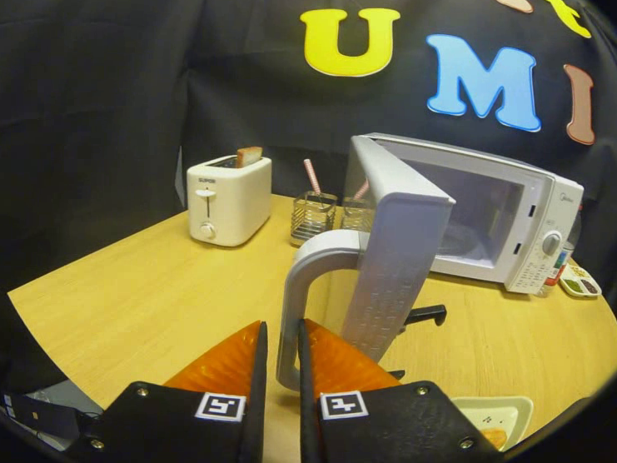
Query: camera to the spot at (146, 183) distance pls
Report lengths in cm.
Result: The spot at (146, 183) sits about 76.9cm away.
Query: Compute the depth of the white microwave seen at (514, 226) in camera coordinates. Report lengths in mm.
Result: Estimated at 349mm.
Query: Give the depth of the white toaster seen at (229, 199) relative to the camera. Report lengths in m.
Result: Approximately 0.438m.
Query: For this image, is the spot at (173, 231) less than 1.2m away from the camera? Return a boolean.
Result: True
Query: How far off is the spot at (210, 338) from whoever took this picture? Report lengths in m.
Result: It's about 0.285m away.
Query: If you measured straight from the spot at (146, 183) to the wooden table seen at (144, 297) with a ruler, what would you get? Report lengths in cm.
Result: Close to 60.4cm.
